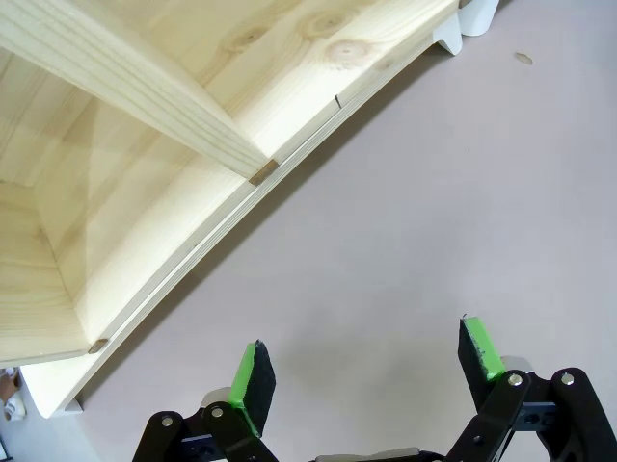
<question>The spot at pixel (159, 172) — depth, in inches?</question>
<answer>8.8 inches.</answer>
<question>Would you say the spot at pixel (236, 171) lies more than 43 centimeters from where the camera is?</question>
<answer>No.</answer>
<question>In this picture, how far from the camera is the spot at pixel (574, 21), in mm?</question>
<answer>Roughly 204 millimeters.</answer>
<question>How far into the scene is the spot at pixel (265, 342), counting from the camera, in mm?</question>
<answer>Its depth is about 260 millimeters.</answer>
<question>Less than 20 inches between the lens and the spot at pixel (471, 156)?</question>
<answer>Yes.</answer>
